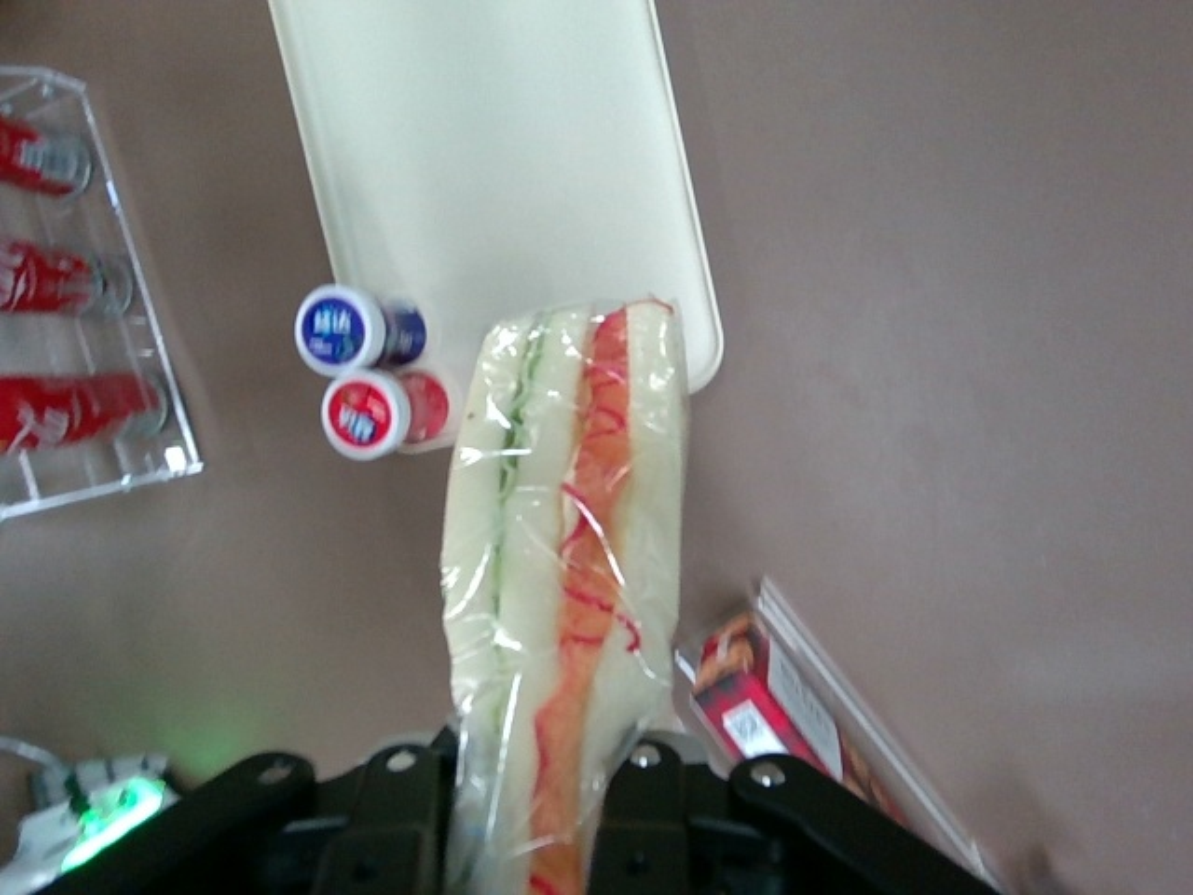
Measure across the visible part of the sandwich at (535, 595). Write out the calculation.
True size ≈ 4.3 cm
Edge pixels: (443, 591), (677, 602)
Apparent size = √((677 − 443)² + (602 − 591)²) = 234 px
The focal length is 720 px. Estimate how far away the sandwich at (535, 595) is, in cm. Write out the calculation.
Distance from the camera = focal length × true size / apparent size = 720 × 4.3 / 234 = 13.2 cm
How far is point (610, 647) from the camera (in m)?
0.12
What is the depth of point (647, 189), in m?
0.48
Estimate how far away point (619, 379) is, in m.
0.14
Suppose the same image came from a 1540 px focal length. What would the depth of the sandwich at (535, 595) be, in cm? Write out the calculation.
Distance from the camera = focal length × true size / apparent size = 1540 × 4.3 / 234 = 28.3 cm
